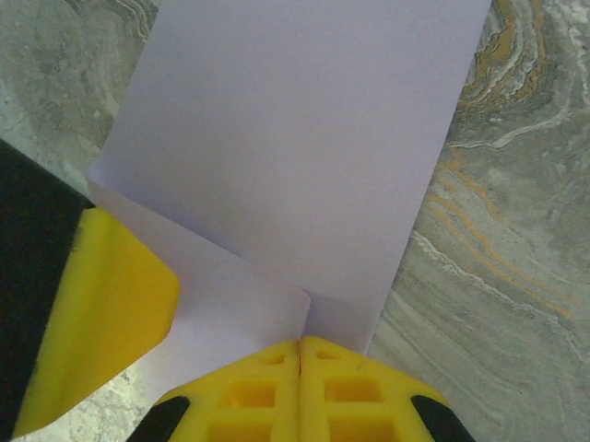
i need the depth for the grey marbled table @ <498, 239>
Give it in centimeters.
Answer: approx. 9.1 centimeters
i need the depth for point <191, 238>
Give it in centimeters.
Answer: approx. 10.6 centimeters
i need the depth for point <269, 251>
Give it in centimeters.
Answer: approx. 10.1 centimeters
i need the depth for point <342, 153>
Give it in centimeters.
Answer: approx. 10.1 centimeters
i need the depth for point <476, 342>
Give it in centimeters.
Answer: approx. 8.9 centimeters
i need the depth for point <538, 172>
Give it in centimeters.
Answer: approx. 9.1 centimeters
